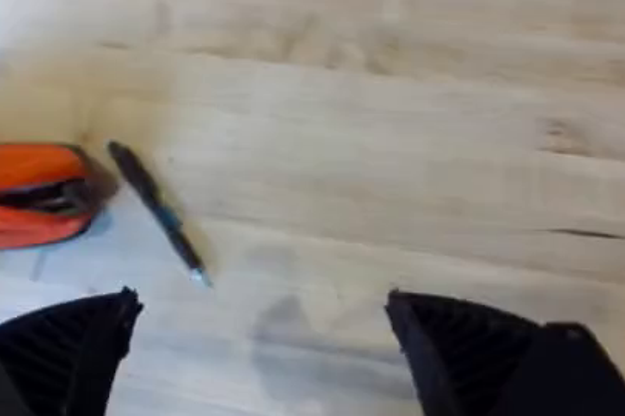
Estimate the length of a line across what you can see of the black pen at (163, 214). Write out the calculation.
Real size ≈ 14.6 cm
Opposite edges: (114, 142), (212, 286)
Size in the image = √((212 − 114)² + (286 − 142)²) = 174 px
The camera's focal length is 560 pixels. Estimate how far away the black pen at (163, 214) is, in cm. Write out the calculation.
Distance from the camera = focal length × real size / size in the image = 560 × 14.6 / 174 = 47.0 cm
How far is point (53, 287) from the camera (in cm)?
47.6
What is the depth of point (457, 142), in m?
0.442
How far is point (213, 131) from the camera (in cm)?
46.9
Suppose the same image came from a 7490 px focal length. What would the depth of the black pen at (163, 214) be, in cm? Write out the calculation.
Distance from the camera = focal length × real size / size in the image = 7490 × 14.6 / 174 = 628.5 cm
